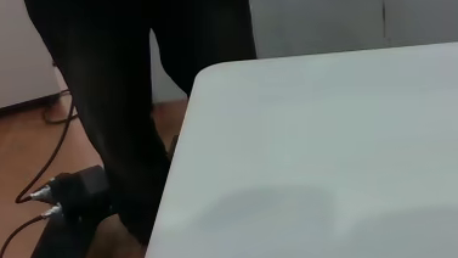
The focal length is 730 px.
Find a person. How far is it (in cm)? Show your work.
Position in the image: (133, 16)
Edge pixels: (58, 66), (248, 6)
Span in the image = √((248 − 58)² + (66 − 6)²) = 199 px
Real span ≈ 37.0 cm
Distance from the camera = focal length × real span ÷ span in the image = 730 × 37.0 ÷ 199 = 135.7 cm
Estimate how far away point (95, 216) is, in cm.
162.3
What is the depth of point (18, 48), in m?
2.188
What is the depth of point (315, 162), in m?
0.544
